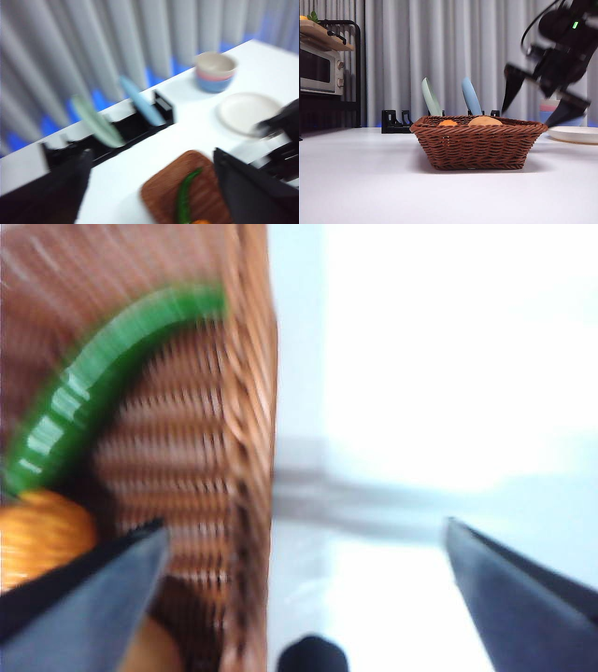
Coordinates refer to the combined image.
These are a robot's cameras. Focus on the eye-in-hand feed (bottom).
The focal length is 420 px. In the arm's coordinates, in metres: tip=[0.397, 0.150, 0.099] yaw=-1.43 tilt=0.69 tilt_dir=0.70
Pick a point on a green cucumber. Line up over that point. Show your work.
Green cucumber: pixel (95, 383)
Spot straight below the gripper: (372, 543)
Error right in the picture ≈ -0.125 m
Error up in the picture ≈ 0.075 m
Picture right, in the arm's axes = (cos(yaw), sin(yaw)) = (cos(-1.43), sin(-1.43)) = (0.140, -0.990)
Picture up, in the arm's axes = (-sin(yaw), cos(yaw)) = (0.990, 0.140)
Move = error right × picture right + error up × picture up = -0.125 × (0.140, -0.990) + 0.075 × (0.990, 0.140) = (0.057, 0.134) m
Goal = tip + move = (0.397, 0.150) + (0.057, 0.134) = (0.454, 0.284) m
Distance to move = √(0.057² + 0.134²) = 0.146 m
Lined up already (within 0.02 m)? 0.146 ≥ 0.02, so no
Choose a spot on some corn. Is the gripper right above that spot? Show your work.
Corn: pixel (37, 537)
Spot straight below the gripper: (372, 543)
Error right in the picture ≈ -0.135 m
Error up in the picture ≈ 0.001 m
Picture right, in the arm's axes = (cos(yaw), sin(yaw)) = (cos(-1.43), sin(-1.43)) = (0.140, -0.990)
Picture up, in the arm's axes = (-sin(yaw), cos(yaw)) = (0.990, 0.140)
Move = error right × picture right + error up × picture up = -0.135 × (0.140, -0.990) + 0.001 × (0.990, 0.140) = (-0.018, 0.134) m
Goal = tip + move = (0.397, 0.150) + (-0.018, 0.134) = (0.379, 0.284) m
Distance to move = √((-0.018)² + 0.134²) = 0.135 m
Lined up (within 0.02 m)? 0.135 ≥ 0.02, so no
